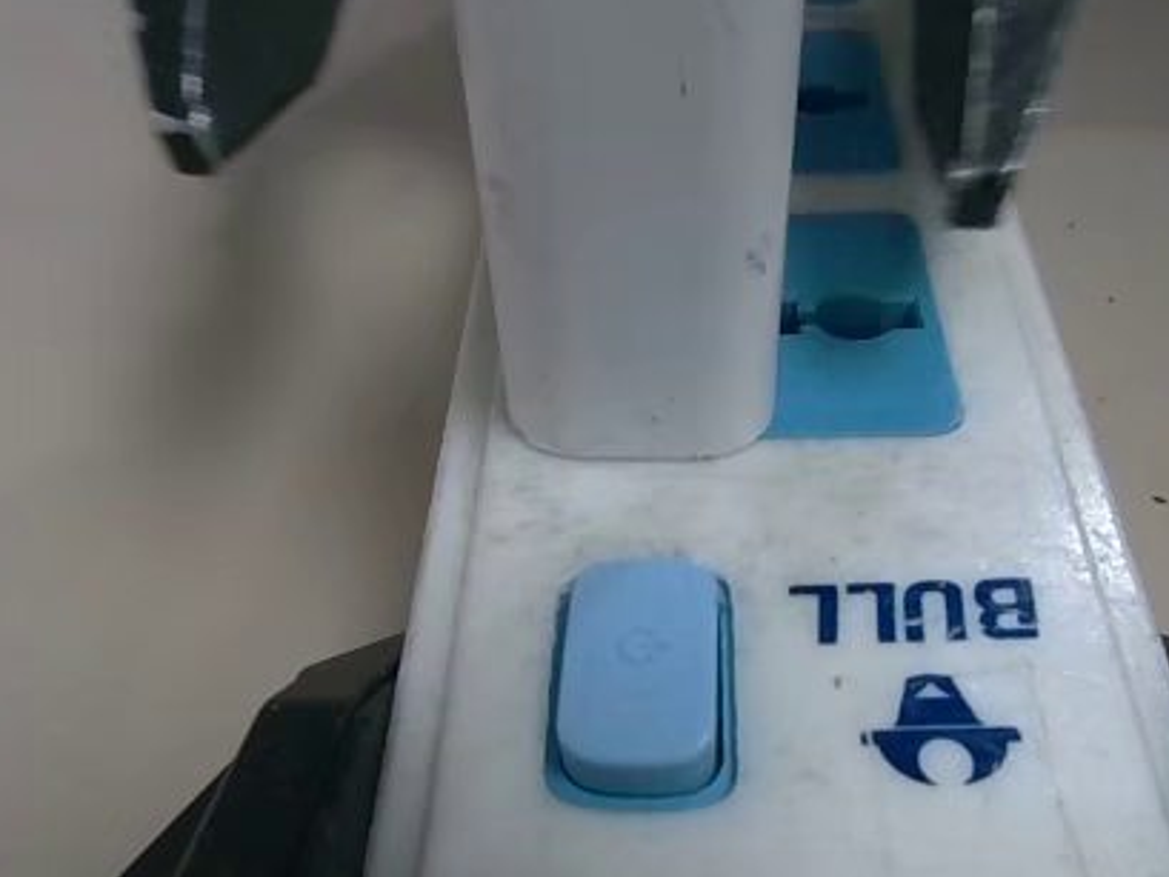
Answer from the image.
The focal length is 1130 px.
To pick up the blue switch at pixel (635,721), how wide is it across? In mm, please. Roughly is fine. Digits only.
11

